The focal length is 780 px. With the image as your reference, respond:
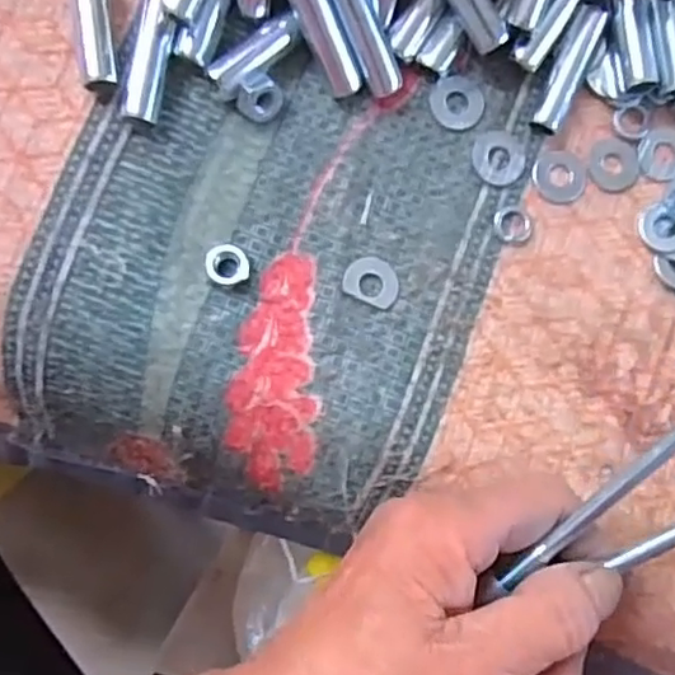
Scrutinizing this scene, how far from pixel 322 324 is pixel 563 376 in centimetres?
8.4

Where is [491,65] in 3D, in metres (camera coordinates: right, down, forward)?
(0.053, -0.094, 0.271)

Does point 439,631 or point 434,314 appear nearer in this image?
point 439,631

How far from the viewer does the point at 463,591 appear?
21.5 cm

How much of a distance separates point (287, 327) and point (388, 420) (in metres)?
0.044

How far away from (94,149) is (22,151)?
22 millimetres

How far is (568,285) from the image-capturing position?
0.268 meters

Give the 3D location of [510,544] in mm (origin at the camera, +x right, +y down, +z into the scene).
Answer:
(50, 59, 221)

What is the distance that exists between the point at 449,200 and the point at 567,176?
0.043 metres

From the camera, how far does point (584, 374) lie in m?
0.264

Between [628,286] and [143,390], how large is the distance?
16.8 cm

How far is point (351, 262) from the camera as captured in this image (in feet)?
0.852

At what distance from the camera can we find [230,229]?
259mm

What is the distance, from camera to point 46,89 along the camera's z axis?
9.92 inches

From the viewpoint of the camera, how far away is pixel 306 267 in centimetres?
25.9

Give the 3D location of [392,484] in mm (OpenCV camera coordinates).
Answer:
(18, 49, 261)

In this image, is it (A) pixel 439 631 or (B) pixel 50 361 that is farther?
(B) pixel 50 361

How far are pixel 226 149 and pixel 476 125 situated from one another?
3.35 inches

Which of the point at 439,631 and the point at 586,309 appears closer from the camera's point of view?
the point at 439,631

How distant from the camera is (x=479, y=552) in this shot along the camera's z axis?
0.216 m

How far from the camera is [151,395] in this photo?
0.256 meters
